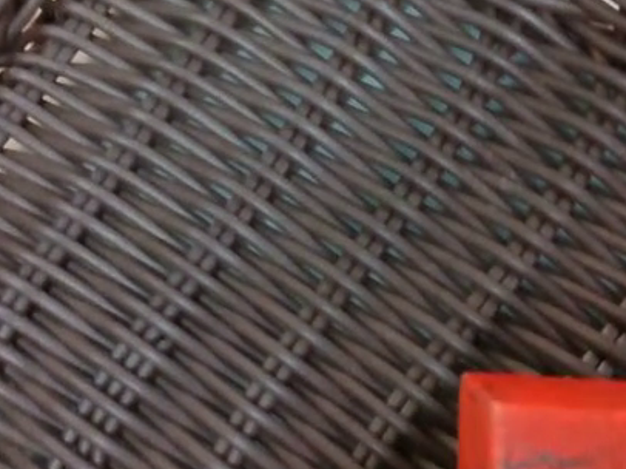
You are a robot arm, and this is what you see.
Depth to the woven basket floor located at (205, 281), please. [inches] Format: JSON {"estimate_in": 6.7}
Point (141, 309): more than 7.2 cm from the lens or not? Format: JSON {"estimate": true}
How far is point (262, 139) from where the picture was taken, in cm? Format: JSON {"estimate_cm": 17.8}
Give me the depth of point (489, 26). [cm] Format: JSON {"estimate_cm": 17.9}
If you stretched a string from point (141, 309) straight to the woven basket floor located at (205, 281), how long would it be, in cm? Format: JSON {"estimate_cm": 1.3}
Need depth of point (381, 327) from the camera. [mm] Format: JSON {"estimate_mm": 166}
